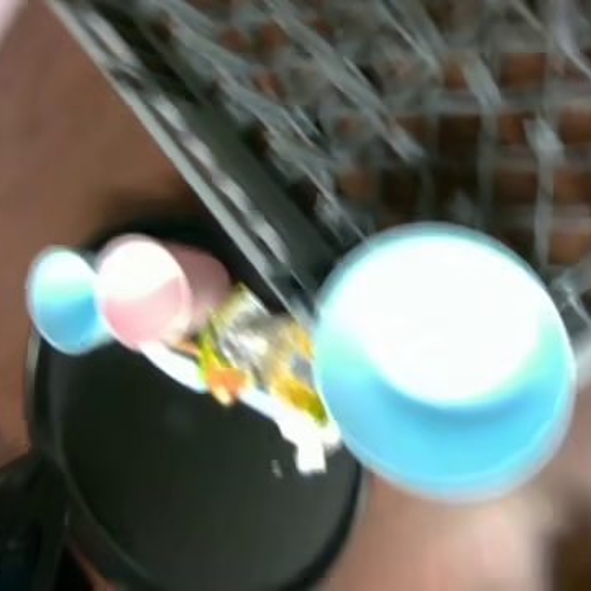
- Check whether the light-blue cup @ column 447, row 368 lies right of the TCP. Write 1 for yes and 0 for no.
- 1
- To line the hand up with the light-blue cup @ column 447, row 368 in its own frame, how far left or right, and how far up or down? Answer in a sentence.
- You'd move 5.8 cm to the right and 8.5 cm down.
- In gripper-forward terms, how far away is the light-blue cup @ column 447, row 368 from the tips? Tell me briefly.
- About 17.3 cm, forward only.
